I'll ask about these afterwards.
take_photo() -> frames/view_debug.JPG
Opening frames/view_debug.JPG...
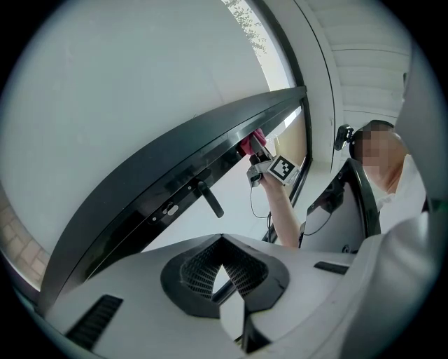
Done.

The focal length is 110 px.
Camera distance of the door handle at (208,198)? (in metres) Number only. 0.254
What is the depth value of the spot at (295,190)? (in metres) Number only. 0.904
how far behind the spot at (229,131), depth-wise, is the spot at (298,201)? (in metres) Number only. 0.590
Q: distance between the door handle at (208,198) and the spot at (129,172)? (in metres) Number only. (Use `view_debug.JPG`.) 0.175
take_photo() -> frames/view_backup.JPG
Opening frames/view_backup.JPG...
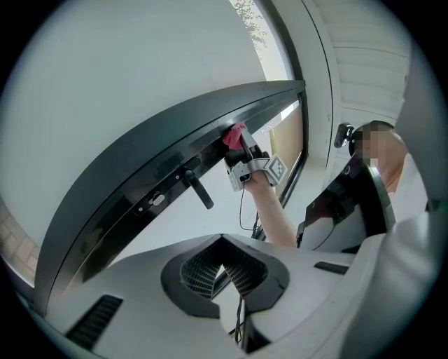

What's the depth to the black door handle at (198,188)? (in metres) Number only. 0.245
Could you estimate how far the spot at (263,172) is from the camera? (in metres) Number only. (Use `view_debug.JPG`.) 0.316
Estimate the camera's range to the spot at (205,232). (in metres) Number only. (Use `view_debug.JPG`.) 0.349
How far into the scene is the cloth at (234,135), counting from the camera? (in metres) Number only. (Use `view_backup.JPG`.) 0.278
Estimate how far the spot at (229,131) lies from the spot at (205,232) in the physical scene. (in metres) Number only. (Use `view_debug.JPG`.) 0.334
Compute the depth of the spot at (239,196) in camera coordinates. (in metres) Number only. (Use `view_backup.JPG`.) 0.477
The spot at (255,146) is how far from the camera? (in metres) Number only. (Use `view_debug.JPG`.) 0.340
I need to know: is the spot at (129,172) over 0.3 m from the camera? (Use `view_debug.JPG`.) No
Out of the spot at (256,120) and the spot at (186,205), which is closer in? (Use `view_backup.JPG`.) spot at (186,205)
